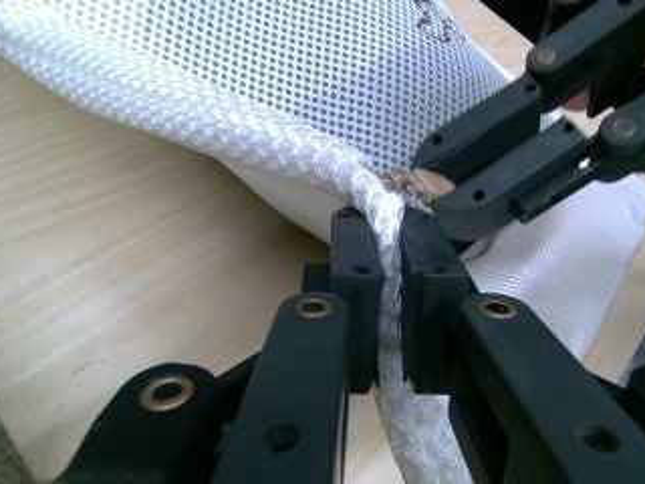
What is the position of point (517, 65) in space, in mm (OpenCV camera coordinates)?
(177, -161, 384)

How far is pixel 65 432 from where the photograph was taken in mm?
169

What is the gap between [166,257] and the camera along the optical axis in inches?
8.55

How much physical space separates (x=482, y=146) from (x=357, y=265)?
0.060 metres

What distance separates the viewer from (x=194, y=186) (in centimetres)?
24.4

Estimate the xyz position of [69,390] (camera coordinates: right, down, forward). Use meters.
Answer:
(-0.099, 0.058, 0.177)

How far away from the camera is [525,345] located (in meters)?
0.062

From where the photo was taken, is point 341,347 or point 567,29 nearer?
point 341,347

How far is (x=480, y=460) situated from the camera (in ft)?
0.216

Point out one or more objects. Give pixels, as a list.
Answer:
- mesh bag (327, 91)

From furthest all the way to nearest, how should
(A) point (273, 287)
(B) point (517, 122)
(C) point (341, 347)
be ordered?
(A) point (273, 287) → (B) point (517, 122) → (C) point (341, 347)

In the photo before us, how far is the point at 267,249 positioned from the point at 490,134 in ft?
0.471

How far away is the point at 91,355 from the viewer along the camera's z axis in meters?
0.185

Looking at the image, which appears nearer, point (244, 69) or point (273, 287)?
point (244, 69)

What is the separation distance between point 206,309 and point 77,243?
0.067 metres

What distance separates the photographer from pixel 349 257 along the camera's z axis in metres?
0.087

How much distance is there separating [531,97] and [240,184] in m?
0.173

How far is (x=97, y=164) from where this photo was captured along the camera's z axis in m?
0.236
